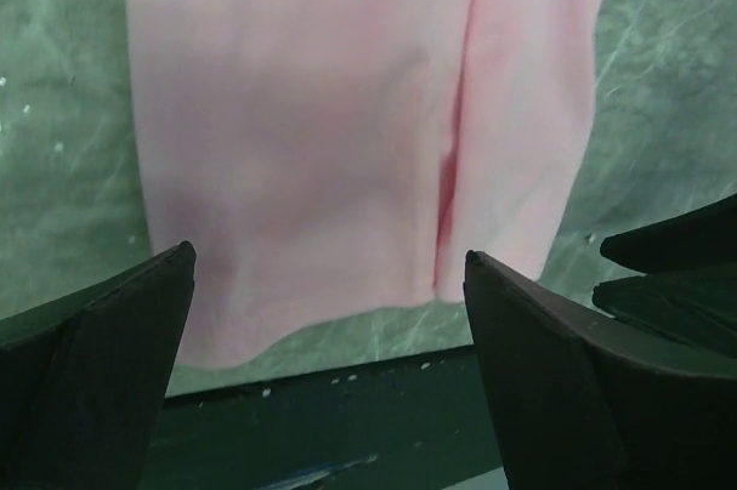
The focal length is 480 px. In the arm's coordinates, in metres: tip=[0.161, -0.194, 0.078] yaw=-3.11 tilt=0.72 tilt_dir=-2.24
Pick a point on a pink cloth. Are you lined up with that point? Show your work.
Pink cloth: at (363, 80)
Where the gripper would land, going straight down: (254, 192)
Gap right in the picture ≈ 0.052 m
Gap up in the picture ≈ 0.045 m
Picture right, in the arm's axes = (cos(yaw), sin(yaw)) = (cos(-3.11), sin(-3.11)) = (-1.000, -0.032)
Picture up, in the arm's axes = (-sin(yaw), cos(yaw)) = (0.032, -1.000)
Move = gap right * picture right + gap up * picture up = 0.052 * (-1.000, -0.032) + 0.045 * (0.032, -1.000) = (-0.051, -0.047) m
Goal = tip + move = (0.161, -0.194) + (-0.051, -0.047) = (0.110, -0.241) m
Length of the move = sqrt((-0.051)^2 + (-0.047)^2) = 0.069 m
Lined up (within 0.02 m)? 0.069 >= 0.02, so no
